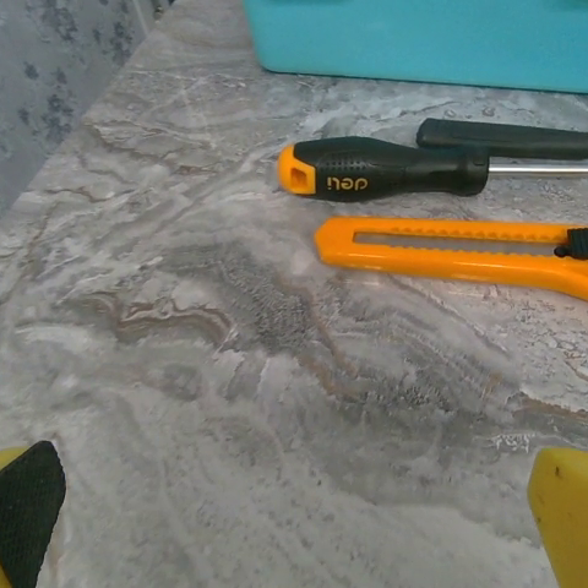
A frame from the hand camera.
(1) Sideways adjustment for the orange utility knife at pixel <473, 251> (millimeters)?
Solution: Just about 77 millimeters to the right.
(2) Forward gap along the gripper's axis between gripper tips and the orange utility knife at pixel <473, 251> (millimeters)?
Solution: 122 millimeters or so.
